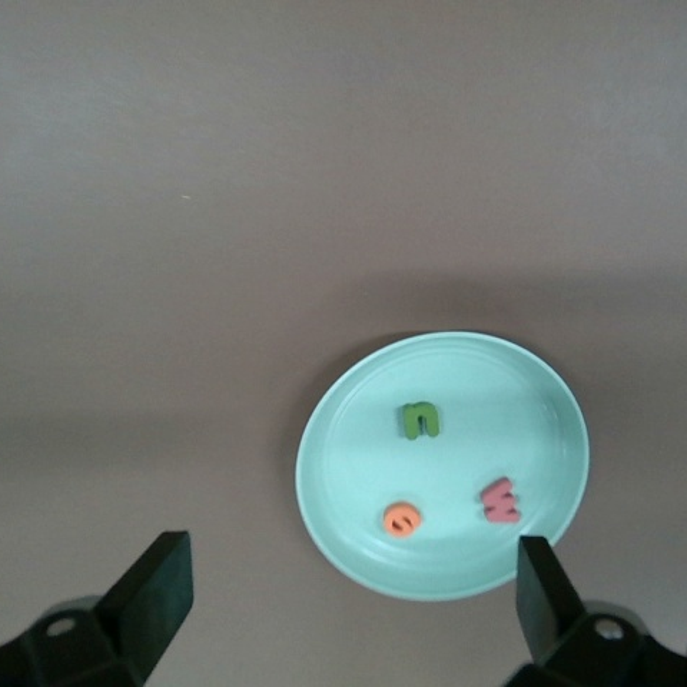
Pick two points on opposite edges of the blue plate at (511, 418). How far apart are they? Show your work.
True size ~ 19.8 cm
Edges: (330, 560), (551, 369)
Size in the image = sqrt((551 - 330)**2 + (560 - 369)**2) = 292 px
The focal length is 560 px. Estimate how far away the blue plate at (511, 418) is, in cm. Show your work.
Depth = focal length * true size / size in the image = 560 * 19.8 / 292 = 38.0 cm
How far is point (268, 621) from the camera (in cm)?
41.5
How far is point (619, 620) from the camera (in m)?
0.105
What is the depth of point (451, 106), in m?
0.332
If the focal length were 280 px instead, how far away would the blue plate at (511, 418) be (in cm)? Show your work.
Depth = focal length * true size / size in the image = 280 * 19.8 / 292 = 19.0 cm
